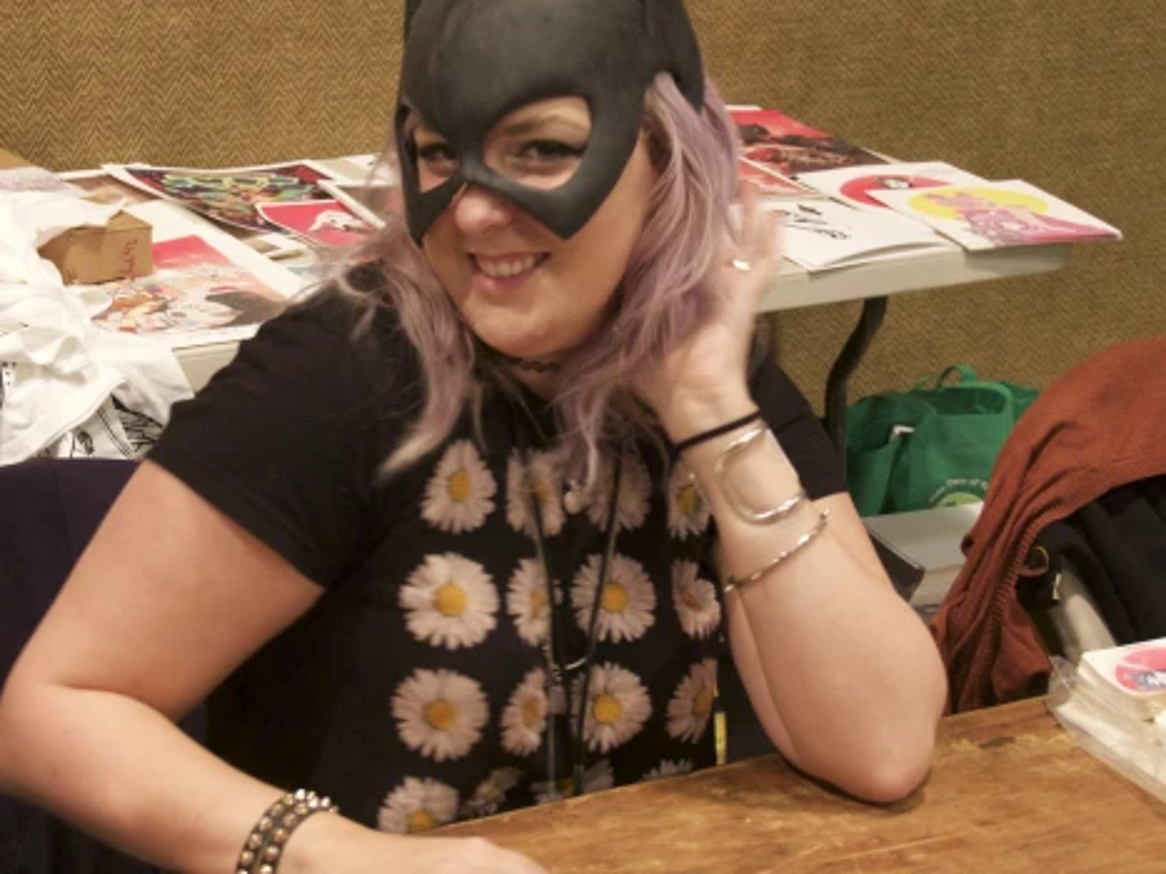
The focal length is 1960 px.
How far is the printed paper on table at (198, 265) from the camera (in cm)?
205.3
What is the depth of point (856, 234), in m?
2.27
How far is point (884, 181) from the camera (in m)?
2.54
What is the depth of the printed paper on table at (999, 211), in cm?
240.0
